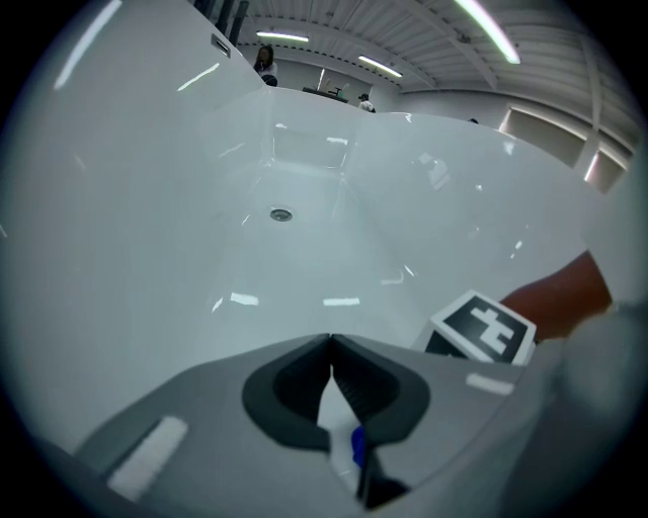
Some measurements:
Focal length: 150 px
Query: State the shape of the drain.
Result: The drain is round.
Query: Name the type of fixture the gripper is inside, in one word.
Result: Bathtub
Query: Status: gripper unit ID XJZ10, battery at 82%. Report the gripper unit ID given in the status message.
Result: The gripper unit ID is XJZ10.
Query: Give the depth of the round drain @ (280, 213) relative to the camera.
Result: The distance from the camera to the round drain @ (280, 213) is 48.3 cm.
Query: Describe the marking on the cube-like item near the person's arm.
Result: White blocky pattern on black square
